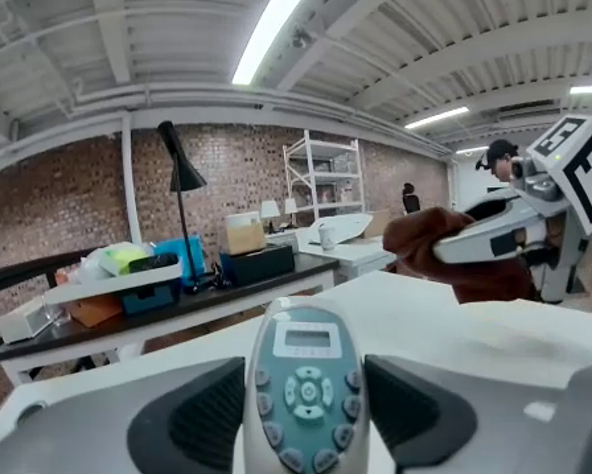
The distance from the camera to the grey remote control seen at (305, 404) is 0.2 feet.
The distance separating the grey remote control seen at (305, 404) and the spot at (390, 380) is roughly 0.1 feet.
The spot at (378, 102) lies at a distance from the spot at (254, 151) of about 7.1 feet.
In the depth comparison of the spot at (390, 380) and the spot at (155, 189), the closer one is the spot at (390, 380).
